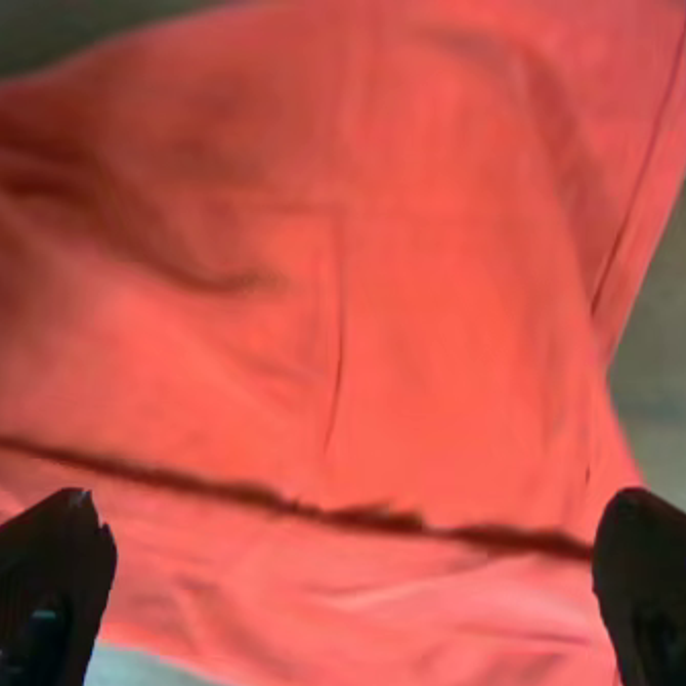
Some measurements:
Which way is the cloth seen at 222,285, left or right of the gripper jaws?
Left
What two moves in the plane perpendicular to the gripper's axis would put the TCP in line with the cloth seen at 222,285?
Left: 6.3 centimeters, down: 2.6 centimeters
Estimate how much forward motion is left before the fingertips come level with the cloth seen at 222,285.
Approx. 23.5 centimeters
